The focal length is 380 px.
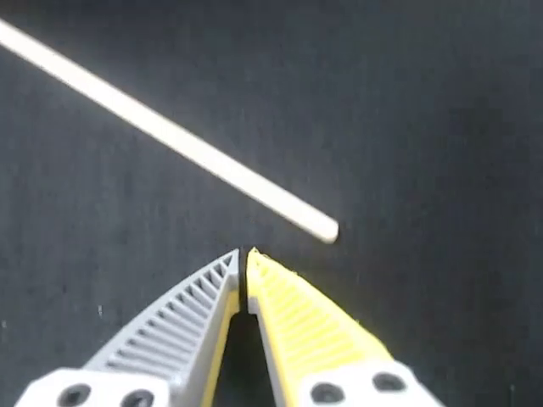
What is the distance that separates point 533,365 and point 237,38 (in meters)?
0.156

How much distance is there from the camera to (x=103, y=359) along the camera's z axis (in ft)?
0.270

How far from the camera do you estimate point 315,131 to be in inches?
5.73

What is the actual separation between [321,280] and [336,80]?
0.076m

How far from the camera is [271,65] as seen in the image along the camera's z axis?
0.505ft

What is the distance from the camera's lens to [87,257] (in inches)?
5.51

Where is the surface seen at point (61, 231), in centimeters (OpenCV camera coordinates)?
(-7.4, 1.2, 14.3)

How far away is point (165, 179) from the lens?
5.73 inches

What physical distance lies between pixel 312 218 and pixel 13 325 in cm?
11.1

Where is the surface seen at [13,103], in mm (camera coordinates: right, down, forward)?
(-102, -39, 159)

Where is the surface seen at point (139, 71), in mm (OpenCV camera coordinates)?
(-50, -52, 158)

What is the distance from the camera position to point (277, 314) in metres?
0.099

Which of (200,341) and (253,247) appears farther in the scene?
(253,247)

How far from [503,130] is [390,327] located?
0.272 ft

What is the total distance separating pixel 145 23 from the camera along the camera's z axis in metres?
0.164

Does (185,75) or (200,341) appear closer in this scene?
(200,341)

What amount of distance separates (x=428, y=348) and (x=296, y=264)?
4.9cm

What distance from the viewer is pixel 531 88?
5.73 inches

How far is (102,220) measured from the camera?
14.3cm

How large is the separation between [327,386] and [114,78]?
140 millimetres

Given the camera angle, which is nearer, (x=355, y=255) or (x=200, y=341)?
(x=200, y=341)
